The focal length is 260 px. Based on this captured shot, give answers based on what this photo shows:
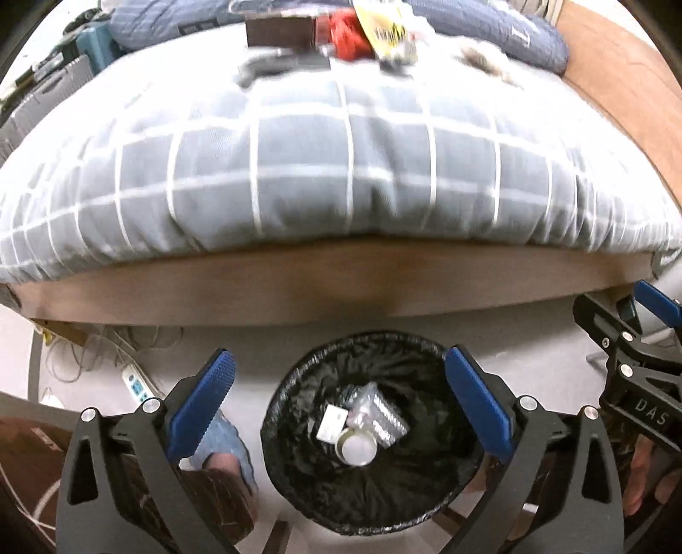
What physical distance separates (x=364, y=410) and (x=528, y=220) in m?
0.425

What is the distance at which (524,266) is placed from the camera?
0.786ft

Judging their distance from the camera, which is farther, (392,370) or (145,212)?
(392,370)

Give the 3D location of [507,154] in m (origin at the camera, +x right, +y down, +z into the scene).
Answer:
(0.105, -0.078, 0.125)

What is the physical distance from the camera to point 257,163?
4.51 inches

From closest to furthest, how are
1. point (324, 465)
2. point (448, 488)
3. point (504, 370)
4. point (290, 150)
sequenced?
point (290, 150) → point (448, 488) → point (324, 465) → point (504, 370)

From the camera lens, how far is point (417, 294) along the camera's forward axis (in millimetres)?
278

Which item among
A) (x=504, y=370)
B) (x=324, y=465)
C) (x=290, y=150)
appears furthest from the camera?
(x=504, y=370)

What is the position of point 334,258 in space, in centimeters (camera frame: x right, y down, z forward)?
(-0.3, -1.7, 20.1)

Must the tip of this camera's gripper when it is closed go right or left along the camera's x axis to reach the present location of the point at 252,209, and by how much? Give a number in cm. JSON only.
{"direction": "left", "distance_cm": 4.3}

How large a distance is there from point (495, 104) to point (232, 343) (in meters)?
0.615

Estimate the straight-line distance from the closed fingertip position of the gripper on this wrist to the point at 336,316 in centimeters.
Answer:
18.8

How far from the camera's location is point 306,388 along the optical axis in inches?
12.73

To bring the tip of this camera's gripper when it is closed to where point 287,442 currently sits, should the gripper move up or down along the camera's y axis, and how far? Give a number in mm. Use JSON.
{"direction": "down", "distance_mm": 168}

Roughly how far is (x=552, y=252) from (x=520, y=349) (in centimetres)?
49.2

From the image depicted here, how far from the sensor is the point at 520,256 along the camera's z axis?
0.715 ft

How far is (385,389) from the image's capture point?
0.471m

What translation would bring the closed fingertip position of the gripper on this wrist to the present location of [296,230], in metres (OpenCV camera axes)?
(-0.023, -0.062, 0.011)

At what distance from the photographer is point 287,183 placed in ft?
0.394

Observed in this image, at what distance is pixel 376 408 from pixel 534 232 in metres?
0.419

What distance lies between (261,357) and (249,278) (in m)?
0.383

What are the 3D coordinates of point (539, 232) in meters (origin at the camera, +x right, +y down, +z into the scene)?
(0.155, -0.036, 0.156)

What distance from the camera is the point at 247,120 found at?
11.3 centimetres

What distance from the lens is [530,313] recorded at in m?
0.618

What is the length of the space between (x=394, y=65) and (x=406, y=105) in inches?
1.99

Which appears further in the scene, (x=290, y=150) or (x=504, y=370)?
(x=504, y=370)

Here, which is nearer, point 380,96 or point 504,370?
point 380,96
